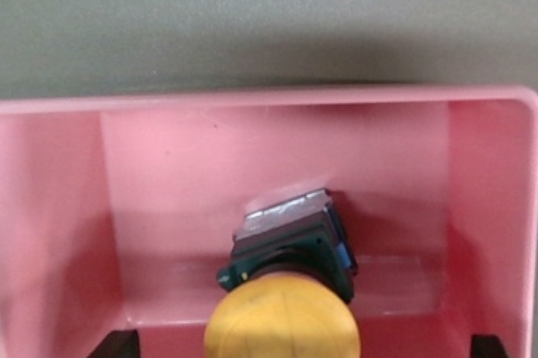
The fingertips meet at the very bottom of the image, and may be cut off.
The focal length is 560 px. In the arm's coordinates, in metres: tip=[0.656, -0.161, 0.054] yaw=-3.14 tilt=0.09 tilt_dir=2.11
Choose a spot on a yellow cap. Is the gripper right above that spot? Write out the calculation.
Yellow cap: at (280, 336)
Where the gripper would land: (310, 348)
Offset right in the image ≈ -0.007 m
Offset up in the image ≈ 0.019 m
Image right, in the arm's axes = (cos(yaw), sin(yaw)) = (cos(-3.14), sin(-3.14)) = (-1.000, -0.002)
Image up, in the arm's axes = (-sin(yaw), cos(yaw)) = (0.002, -1.000)
Move = offset right × image right + offset up × image up = -0.007 × (-1.000, -0.002) + 0.019 × (0.002, -1.000) = (0.007, -0.019) m
Goal = tip + move = (0.656, -0.161) + (0.007, -0.019) = (0.663, -0.180) m
Length of the move = √(0.007² + (-0.019)²) = 0.02025 m
Lined up (within 0.02 m)? 0.02025 ≥ 0.02, so no
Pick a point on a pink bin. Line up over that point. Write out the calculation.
Pink bin: at (106, 203)
Where the gripper would land: (310, 348)
Offset right in the image ≈ -0.074 m
Offset up in the image ≈ 0.031 m
Image right, in the arm's axes = (cos(yaw), sin(yaw)) = (cos(-3.14), sin(-3.14)) = (-1.000, -0.002)
Image up, in the arm's axes = (-sin(yaw), cos(yaw)) = (0.002, -1.000)
Move = offset right × image right + offset up × image up = -0.074 × (-1.000, -0.002) + 0.031 × (0.002, -1.000) = (0.074, -0.031) m
Goal = tip + move = (0.656, -0.161) + (0.074, -0.031) = (0.730, -0.192) m
Length of the move = √(0.074² + (-0.031)²) = 0.080 m
Lined up to begin with (within 0.02 m)? 0.080 ≥ 0.02, so no
